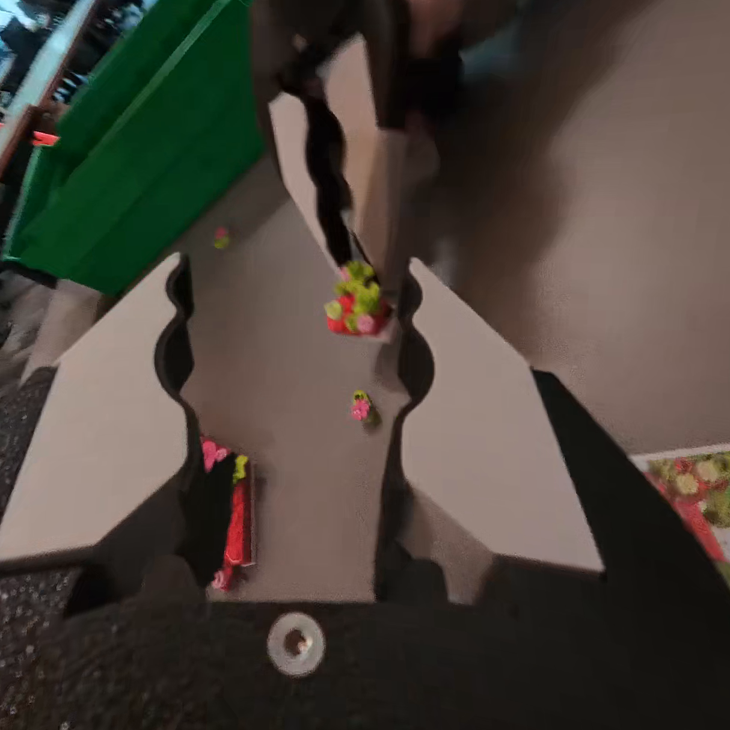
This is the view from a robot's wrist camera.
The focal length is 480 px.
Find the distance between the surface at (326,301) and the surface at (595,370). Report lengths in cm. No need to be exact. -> About 14cm.
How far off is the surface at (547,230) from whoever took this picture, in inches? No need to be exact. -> About 8in.
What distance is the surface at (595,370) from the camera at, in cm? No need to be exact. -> About 19cm.
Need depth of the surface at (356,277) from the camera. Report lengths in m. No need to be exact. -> About 0.21m.
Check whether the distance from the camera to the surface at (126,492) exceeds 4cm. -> Yep.
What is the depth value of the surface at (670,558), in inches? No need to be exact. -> About 3in.
